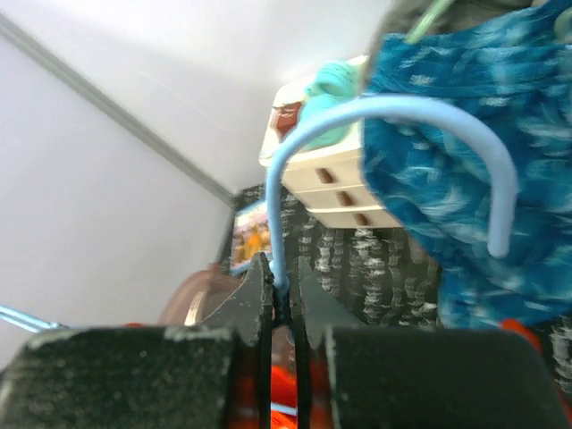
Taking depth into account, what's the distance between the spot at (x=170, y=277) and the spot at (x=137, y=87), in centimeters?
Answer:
52.1 centimeters
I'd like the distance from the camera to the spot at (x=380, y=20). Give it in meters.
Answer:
0.605 meters
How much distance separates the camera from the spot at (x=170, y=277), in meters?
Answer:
1.014 meters
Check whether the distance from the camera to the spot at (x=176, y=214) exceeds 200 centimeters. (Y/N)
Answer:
N
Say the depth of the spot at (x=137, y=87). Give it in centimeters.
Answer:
86.1 centimeters
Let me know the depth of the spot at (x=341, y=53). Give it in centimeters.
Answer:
67.5 centimeters
